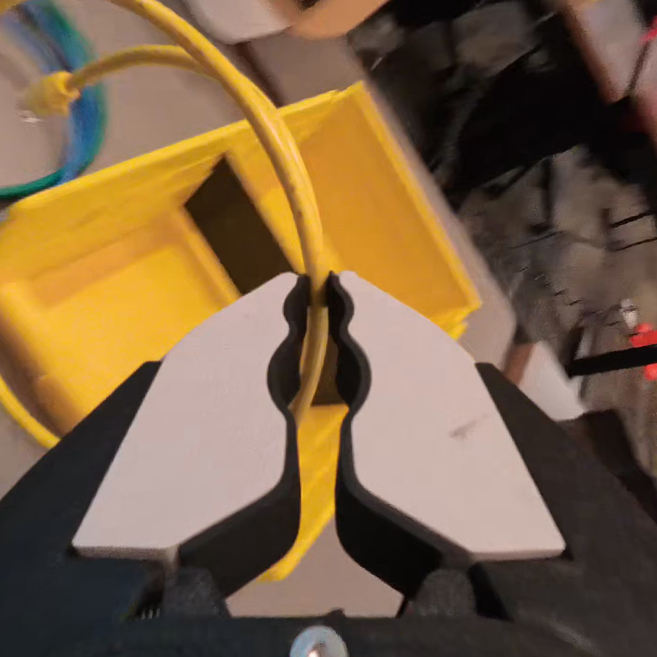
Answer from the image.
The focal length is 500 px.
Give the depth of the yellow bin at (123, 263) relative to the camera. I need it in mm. About 333 millimeters from the camera.
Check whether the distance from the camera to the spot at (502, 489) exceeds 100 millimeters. No.
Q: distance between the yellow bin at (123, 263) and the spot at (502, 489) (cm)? My estimate is 31.5 centimeters.
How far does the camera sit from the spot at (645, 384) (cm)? Its depth is about 298.0 centimeters.
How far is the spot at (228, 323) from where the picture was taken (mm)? The depth is 106 millimeters.
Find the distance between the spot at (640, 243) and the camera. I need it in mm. 3618 millimeters from the camera.
